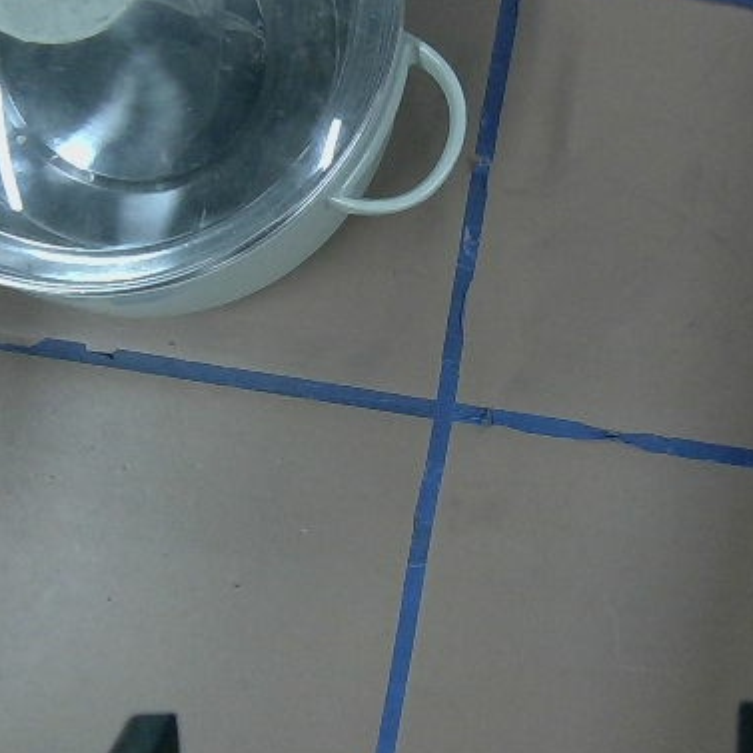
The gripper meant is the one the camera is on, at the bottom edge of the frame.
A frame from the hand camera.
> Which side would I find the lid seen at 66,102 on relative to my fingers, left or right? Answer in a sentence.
To bring the tool in line with the lid seen at 66,102, nudge it left.
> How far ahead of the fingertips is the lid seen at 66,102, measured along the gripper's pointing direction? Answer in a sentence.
The forward distance from the fingertips along the gripper's pointing direction to the lid seen at 66,102 is 10.2 in.
